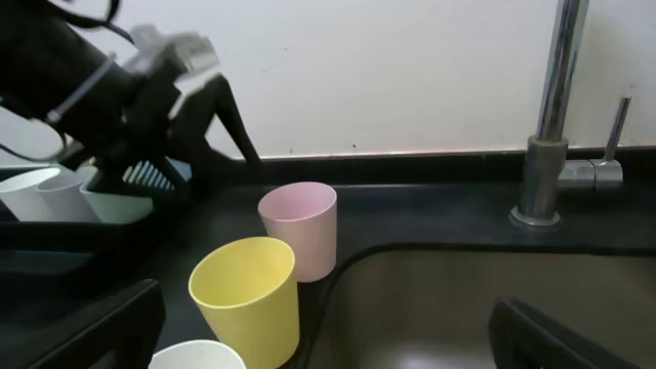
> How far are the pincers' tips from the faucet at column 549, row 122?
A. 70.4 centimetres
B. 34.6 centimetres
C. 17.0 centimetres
B
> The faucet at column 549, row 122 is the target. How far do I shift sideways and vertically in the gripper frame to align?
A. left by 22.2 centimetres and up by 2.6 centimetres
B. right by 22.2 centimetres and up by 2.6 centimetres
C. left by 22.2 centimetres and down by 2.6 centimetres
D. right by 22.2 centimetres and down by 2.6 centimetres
D
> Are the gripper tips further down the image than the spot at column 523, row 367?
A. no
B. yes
A
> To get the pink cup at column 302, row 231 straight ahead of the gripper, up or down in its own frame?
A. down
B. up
A
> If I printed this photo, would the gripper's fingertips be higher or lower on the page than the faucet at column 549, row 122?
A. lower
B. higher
A
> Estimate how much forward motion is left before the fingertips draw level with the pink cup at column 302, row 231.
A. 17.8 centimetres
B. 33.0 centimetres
A
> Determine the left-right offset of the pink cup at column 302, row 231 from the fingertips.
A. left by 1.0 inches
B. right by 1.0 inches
A
